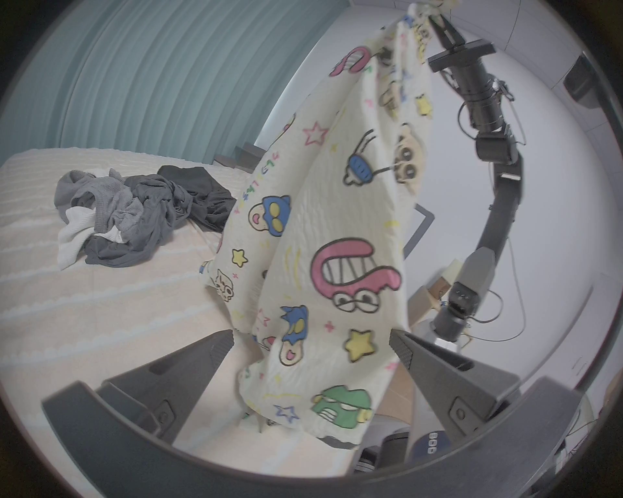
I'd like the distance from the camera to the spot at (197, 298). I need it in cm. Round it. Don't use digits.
twenty-five centimetres

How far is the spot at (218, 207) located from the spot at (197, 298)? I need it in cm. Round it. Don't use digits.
twenty-five centimetres

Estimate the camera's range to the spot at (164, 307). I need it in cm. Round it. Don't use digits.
twenty centimetres

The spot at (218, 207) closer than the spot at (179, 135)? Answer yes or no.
yes

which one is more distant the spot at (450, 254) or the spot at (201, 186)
the spot at (450, 254)

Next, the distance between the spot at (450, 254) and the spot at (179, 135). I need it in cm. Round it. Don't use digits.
two hundred eighteen centimetres

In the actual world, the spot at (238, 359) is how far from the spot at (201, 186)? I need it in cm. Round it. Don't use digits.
forty-five centimetres

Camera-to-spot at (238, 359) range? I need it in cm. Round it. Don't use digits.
twenty centimetres

